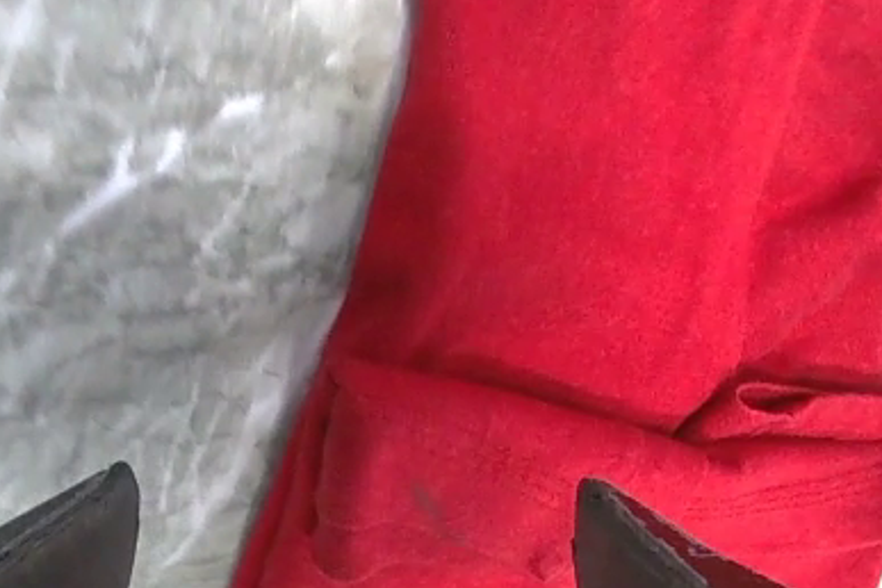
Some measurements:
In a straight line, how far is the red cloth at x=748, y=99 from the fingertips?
Roughly 13.3 cm
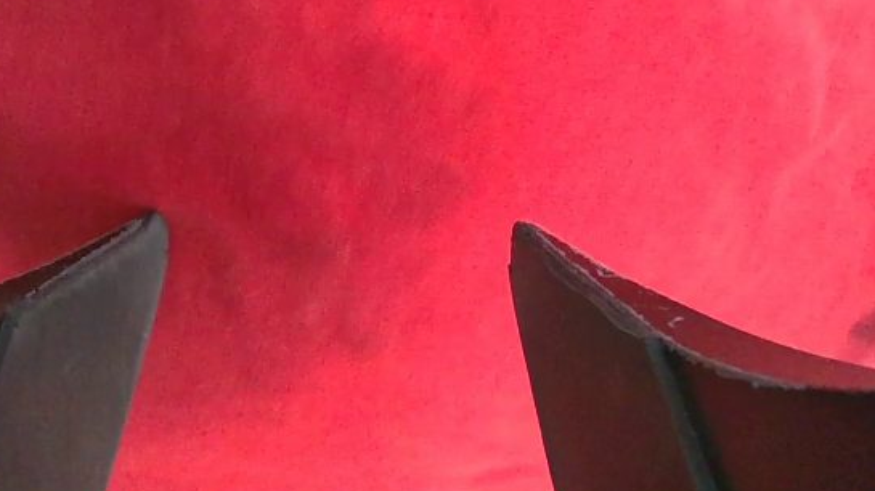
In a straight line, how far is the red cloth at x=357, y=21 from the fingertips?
Roughly 5.0 cm
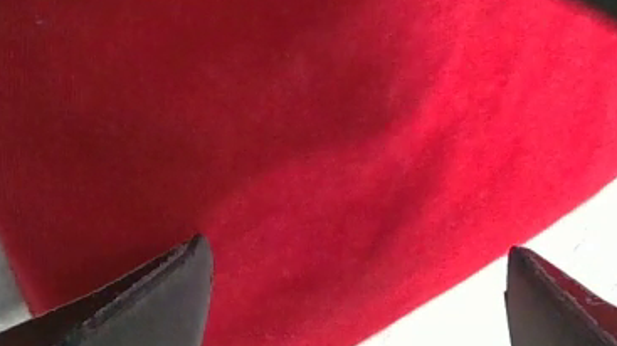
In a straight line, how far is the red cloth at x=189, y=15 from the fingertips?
Roughly 6.3 cm
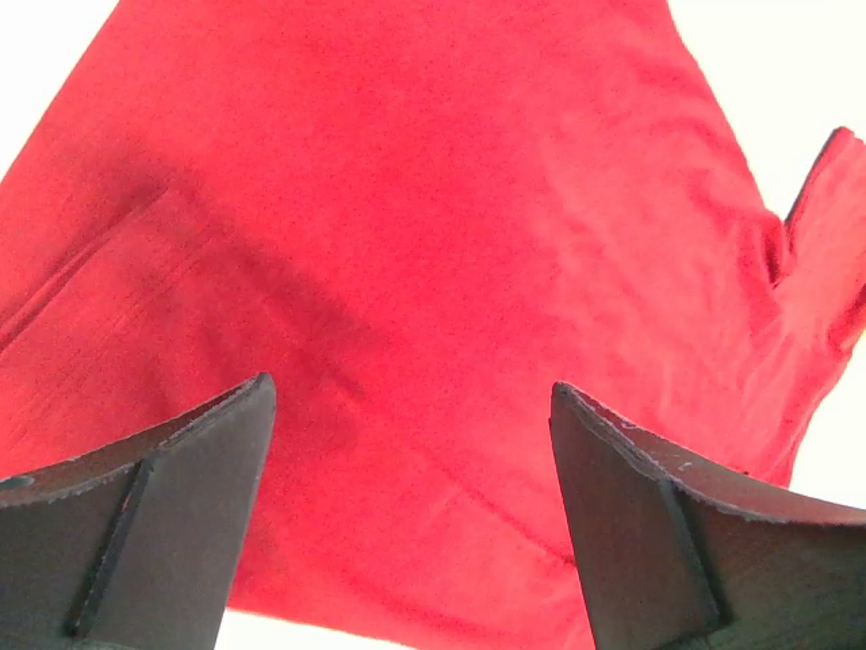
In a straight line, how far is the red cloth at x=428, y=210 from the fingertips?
Roughly 10.9 cm
